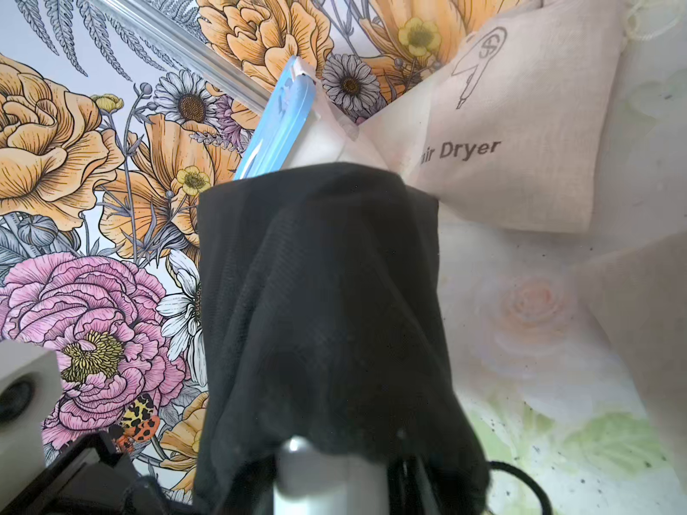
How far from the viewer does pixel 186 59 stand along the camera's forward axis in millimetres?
597

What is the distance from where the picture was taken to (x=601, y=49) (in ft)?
0.712

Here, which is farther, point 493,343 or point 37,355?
point 493,343

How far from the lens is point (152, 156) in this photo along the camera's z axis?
1.864 feet

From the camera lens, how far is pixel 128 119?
0.549 m

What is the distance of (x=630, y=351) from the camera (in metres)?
0.139

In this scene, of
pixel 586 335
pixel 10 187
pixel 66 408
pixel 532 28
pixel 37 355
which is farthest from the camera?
pixel 66 408

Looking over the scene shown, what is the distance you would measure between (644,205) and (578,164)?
46mm

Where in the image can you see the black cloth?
[318,290]

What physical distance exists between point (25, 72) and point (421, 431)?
75.0cm

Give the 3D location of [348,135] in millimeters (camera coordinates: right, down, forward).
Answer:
(6, -152, 395)

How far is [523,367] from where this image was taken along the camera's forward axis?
21.3 centimetres

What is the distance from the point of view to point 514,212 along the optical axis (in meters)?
0.219

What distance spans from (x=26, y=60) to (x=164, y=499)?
2.255ft

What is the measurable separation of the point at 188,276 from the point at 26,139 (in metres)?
0.318

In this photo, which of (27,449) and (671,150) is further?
(671,150)

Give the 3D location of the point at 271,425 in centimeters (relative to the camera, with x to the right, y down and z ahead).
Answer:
(-1.8, 3.8, 6.9)

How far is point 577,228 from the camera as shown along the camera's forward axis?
0.191 m

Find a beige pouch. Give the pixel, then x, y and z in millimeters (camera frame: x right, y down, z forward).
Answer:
[515, 147], at (131, -78, 226)
